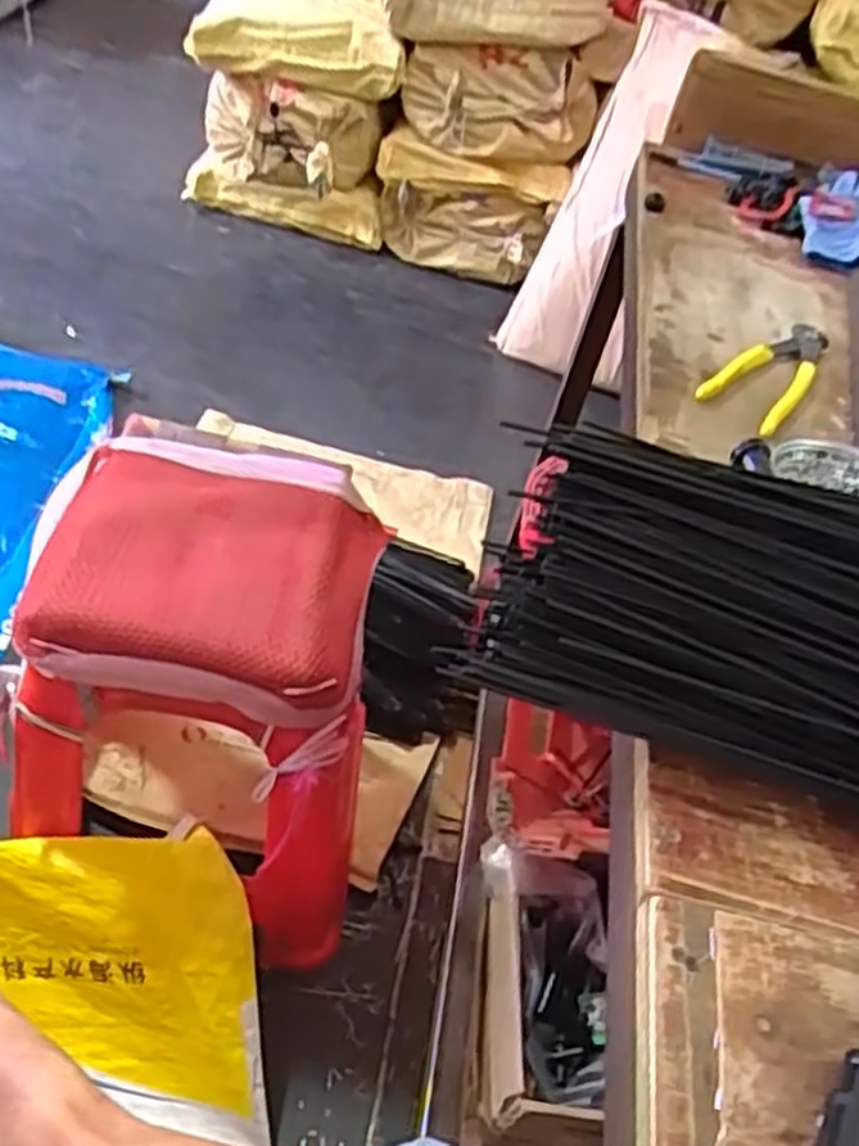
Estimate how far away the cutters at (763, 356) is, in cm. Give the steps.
Edges: (828, 342), (755, 436)
Real size: about 8.9 cm
Size in pixels = sqrt((828 - 755)^2 + (436 - 342)^2) = 119 px
Focal length: about 980 px
Depth = focal length * real size / size in pixels = 980 * 8.9 / 119 = 73.3 cm
